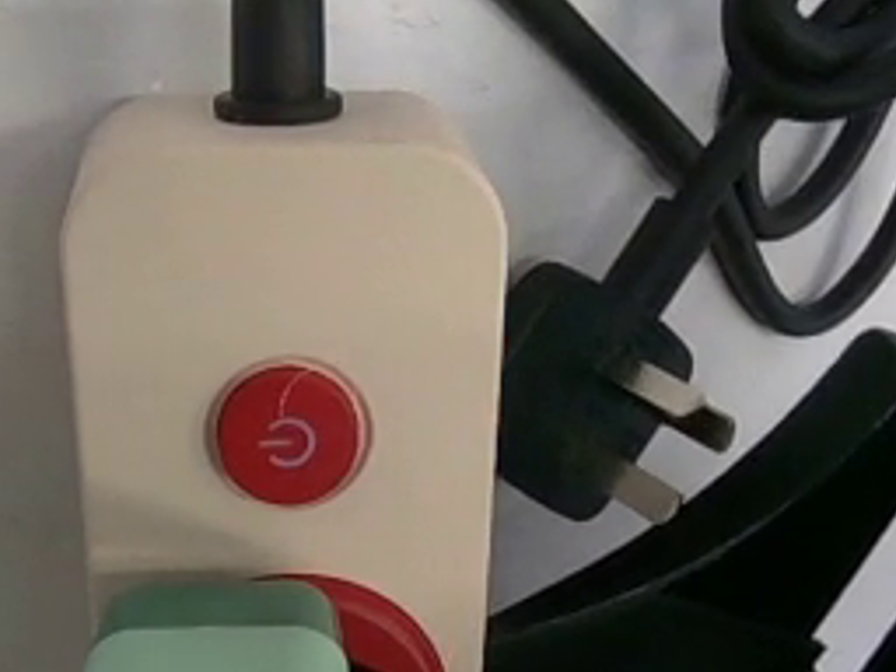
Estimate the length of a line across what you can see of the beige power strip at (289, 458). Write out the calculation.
Physical size ~ 4.5 cm
Endpoints: (79, 446), (492, 470)
Size in pixels = sqrt((492 - 79)**2 + (470 - 446)**2) = 414 px
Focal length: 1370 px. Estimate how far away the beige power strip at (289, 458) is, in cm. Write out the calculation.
Depth = focal length * physical size / size in pixels = 1370 * 4.5 / 414 = 14.9 cm
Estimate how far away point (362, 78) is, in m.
0.19
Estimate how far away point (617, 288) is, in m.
0.22
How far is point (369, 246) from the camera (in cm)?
13.9
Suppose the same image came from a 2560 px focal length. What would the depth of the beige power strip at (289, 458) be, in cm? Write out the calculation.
Depth = focal length * physical size / size in pixels = 2560 * 4.5 / 414 = 27.8 cm
